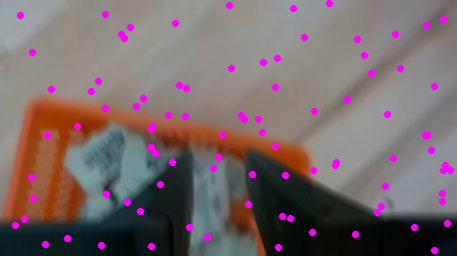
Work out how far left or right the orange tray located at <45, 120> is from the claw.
Maybe 9.2 centimetres to the left.
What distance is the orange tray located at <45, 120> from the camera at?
Close to 15.3 centimetres.
